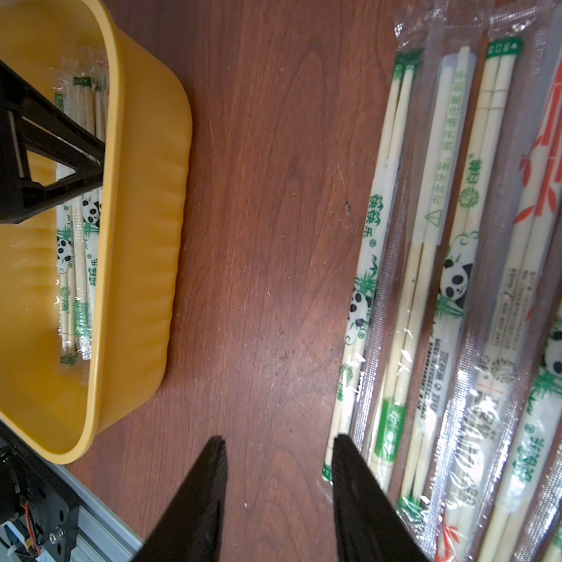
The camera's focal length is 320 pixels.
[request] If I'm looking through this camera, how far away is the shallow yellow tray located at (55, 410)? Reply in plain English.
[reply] The distance from the camera to the shallow yellow tray located at (55, 410) comes out to 8.6 in.
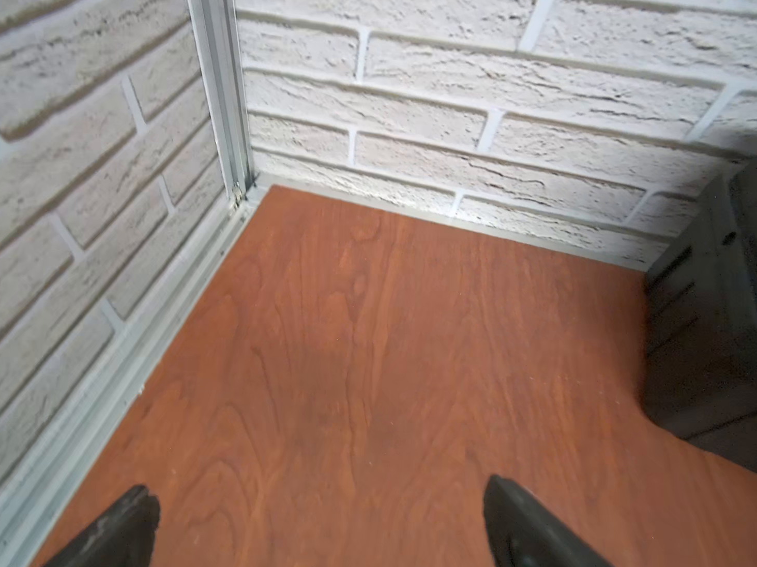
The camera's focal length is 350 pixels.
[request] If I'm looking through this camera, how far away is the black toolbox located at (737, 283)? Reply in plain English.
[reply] The distance from the camera to the black toolbox located at (737, 283) comes out to 9.5 in.
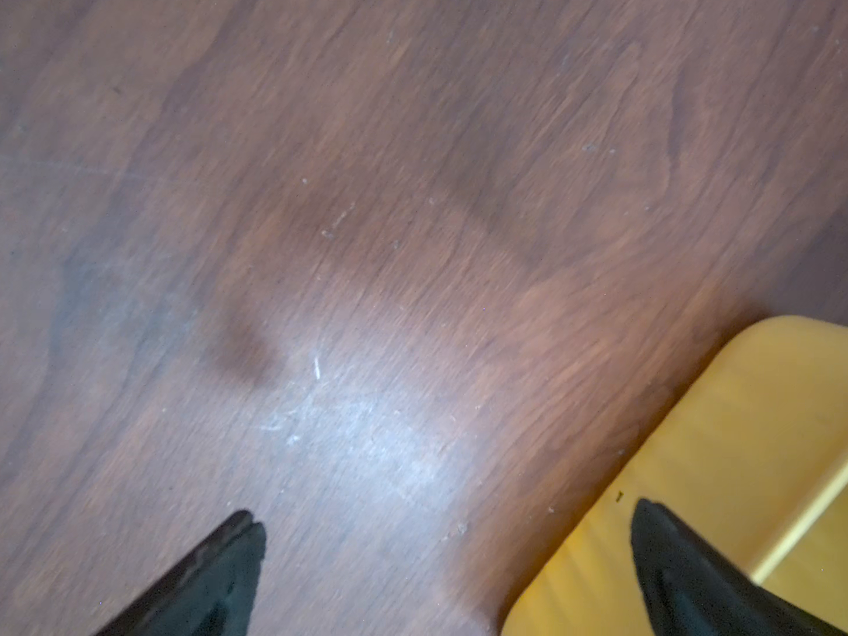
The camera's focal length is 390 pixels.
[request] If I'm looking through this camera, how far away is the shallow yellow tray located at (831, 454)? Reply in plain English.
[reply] The distance from the camera to the shallow yellow tray located at (831, 454) comes out to 4.8 in.
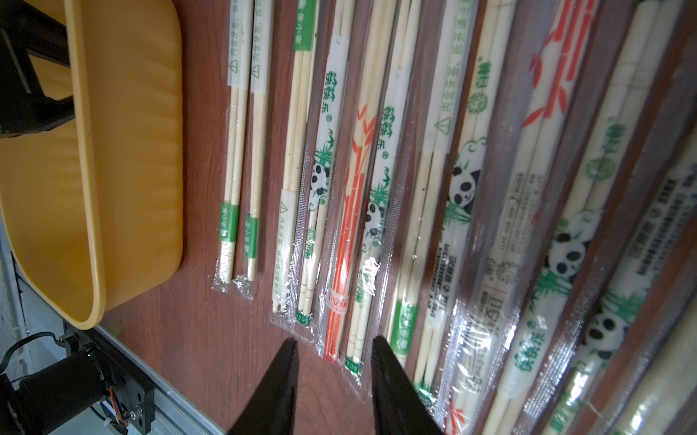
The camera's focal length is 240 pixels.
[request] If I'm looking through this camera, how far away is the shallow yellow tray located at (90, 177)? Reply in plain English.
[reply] The distance from the camera to the shallow yellow tray located at (90, 177) comes out to 5.0 in.
